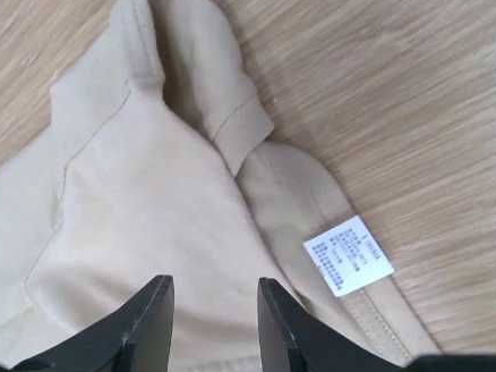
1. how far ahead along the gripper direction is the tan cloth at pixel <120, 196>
roughly 3.2 inches
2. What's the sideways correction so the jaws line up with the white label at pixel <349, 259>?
right by 2.4 inches
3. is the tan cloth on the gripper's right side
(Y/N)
N
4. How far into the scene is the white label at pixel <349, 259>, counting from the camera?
roughly 7.9 inches
